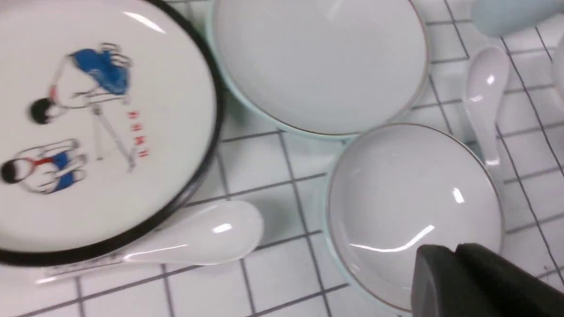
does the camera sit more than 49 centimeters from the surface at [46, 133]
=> No
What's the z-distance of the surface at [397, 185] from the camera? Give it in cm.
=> 32.7 centimeters
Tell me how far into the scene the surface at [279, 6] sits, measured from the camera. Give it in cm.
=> 35.1 centimeters
